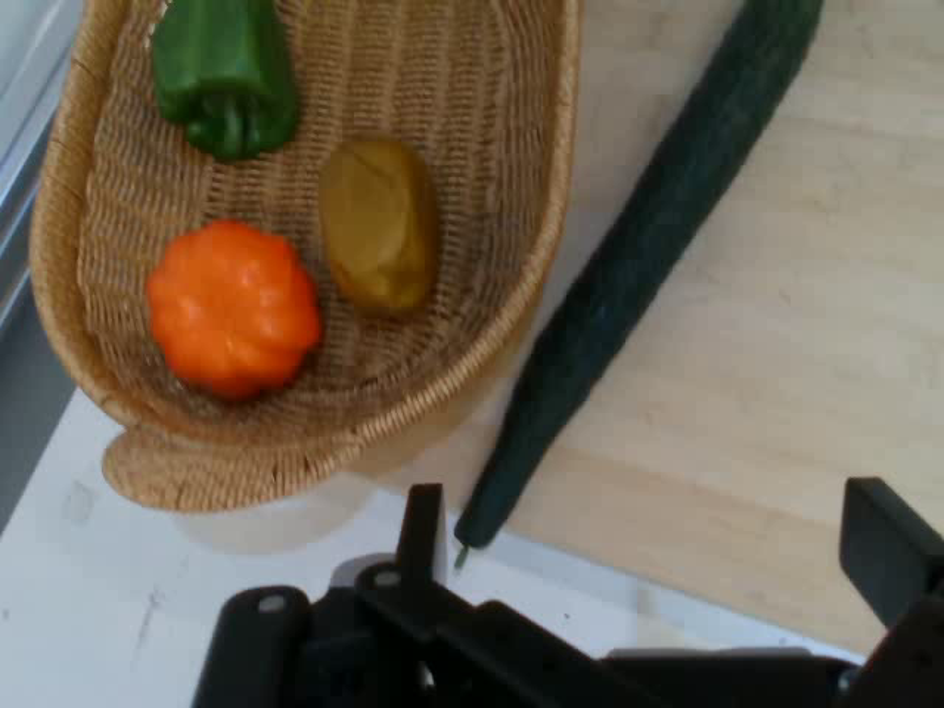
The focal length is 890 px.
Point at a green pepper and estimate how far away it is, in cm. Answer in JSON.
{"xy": [221, 74], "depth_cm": 44.7}
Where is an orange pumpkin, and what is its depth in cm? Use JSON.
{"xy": [235, 307], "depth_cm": 41.3}
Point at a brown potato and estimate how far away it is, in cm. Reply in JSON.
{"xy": [379, 223], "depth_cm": 40.8}
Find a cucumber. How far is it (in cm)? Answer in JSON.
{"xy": [649, 267], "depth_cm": 41.6}
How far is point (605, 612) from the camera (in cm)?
40.8
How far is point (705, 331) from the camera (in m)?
0.43
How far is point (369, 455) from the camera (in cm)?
45.5
